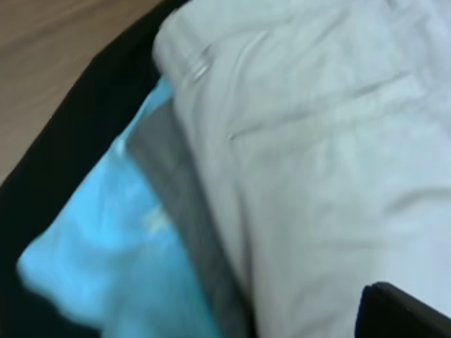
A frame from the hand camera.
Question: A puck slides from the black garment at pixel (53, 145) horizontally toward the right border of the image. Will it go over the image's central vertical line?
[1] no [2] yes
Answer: [2]

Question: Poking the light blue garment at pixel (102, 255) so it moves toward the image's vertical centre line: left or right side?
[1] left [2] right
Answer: [1]

